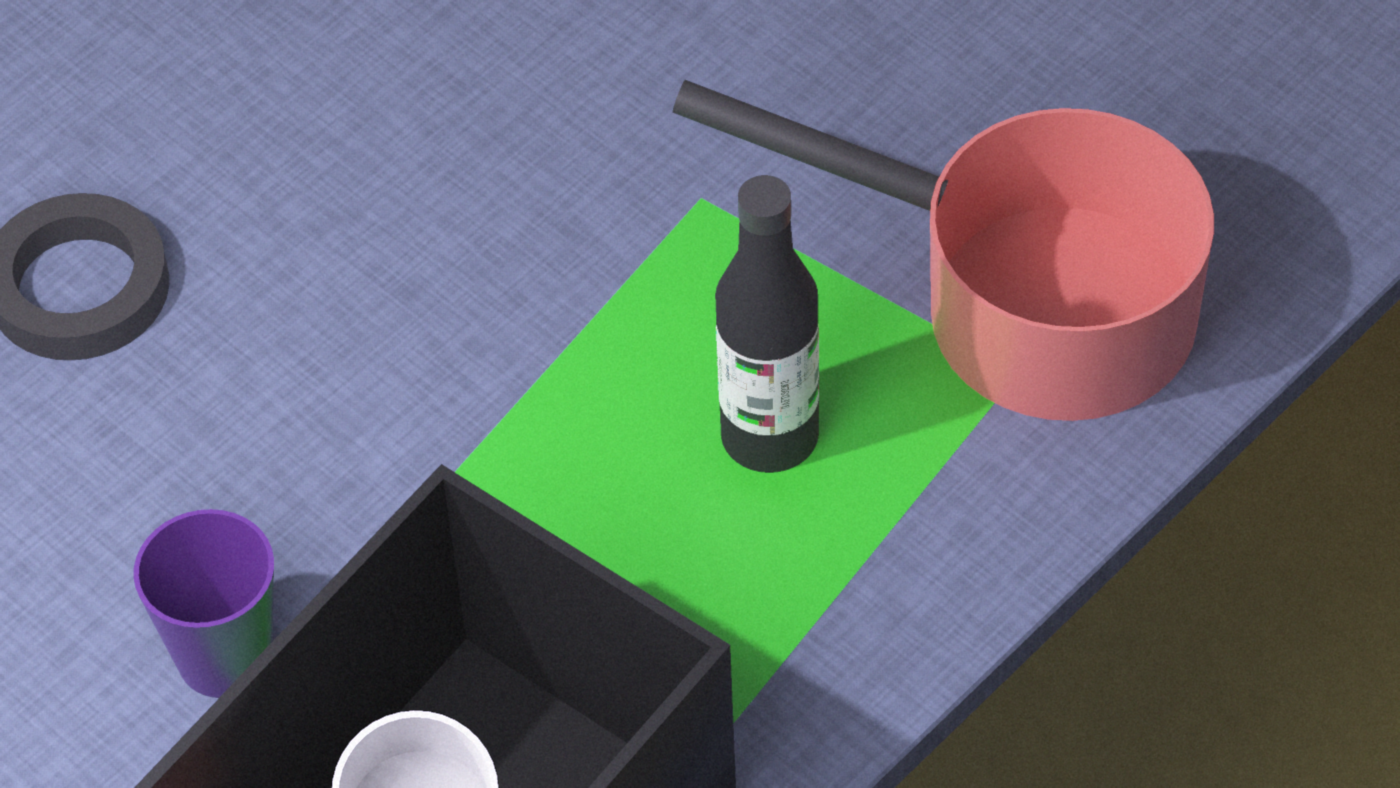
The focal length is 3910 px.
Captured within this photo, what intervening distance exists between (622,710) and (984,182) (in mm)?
431

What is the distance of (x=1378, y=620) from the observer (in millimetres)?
3020

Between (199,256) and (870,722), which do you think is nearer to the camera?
(870,722)

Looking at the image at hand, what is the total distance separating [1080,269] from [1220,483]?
0.698 meters

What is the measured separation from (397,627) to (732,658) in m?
0.207

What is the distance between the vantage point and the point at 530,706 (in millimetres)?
2266

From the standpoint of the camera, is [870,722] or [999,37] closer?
[870,722]

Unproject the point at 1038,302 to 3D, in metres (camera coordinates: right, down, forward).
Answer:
(0.210, -0.057, 2.425)

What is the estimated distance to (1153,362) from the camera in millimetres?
2353

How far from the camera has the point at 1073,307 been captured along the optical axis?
95.35 inches

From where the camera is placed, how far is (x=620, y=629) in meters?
2.148

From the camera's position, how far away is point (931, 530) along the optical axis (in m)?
2.334

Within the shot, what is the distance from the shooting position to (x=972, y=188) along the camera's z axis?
2418 mm

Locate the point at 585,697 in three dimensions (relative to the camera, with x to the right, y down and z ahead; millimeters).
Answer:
(-66, 174, 2243)

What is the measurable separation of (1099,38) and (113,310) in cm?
66.4

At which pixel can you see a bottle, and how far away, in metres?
(767, 337), 2.249 metres

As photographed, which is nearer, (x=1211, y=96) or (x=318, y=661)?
(x=318, y=661)

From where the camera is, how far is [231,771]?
6.956 feet
